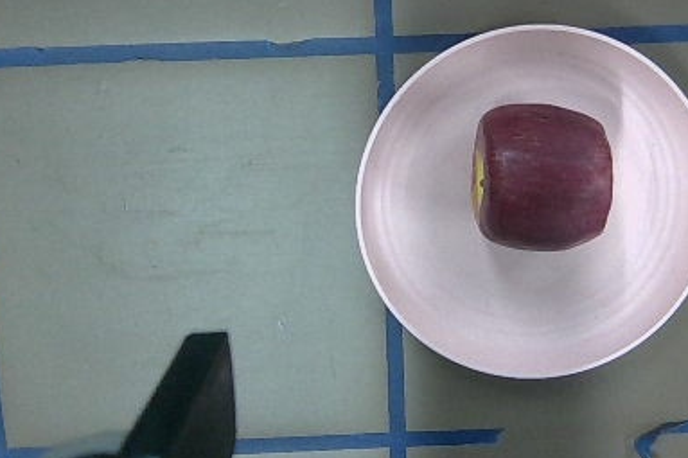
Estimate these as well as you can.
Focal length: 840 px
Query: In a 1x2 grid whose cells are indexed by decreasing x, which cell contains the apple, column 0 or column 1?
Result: column 0
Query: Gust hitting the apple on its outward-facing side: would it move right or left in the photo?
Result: left
